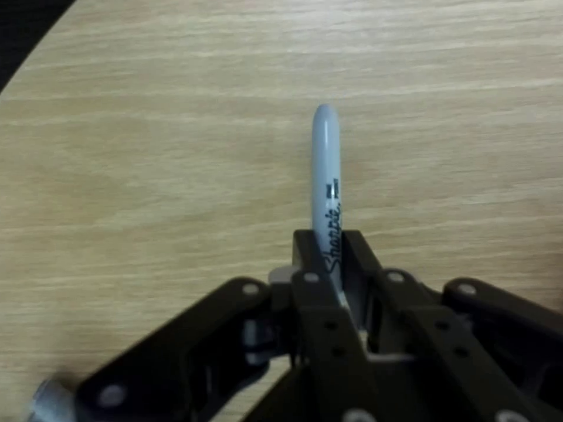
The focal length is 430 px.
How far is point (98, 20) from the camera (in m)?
0.202
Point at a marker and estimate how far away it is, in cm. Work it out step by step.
Location: (325, 164)
Edge pixels: (311, 205), (341, 204)
Span in pixels = √((341 - 311)² + (205 - 204)²) = 30 px
Actual span ≈ 1.1 cm
Distance = focal length · actual span / span in pixels = 430 · 1.1 / 30 = 15.8 cm
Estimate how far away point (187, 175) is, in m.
0.206
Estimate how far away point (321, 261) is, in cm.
14.1
